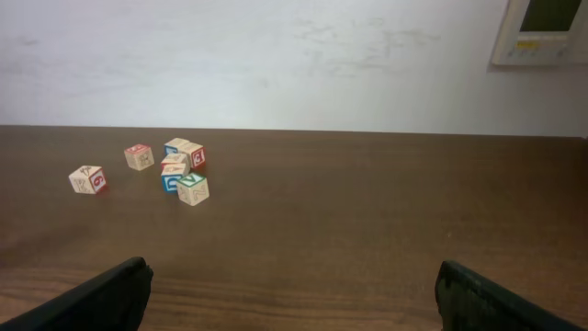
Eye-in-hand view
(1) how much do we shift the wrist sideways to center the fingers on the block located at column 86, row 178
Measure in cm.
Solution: 28.9 centimetres to the left.
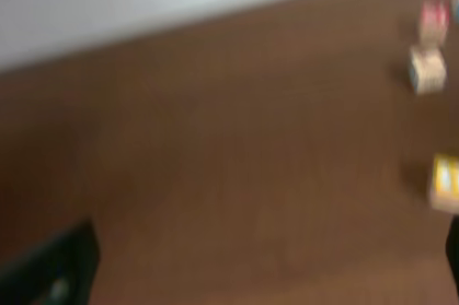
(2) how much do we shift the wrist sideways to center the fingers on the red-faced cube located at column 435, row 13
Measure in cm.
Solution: 20.2 centimetres to the right.
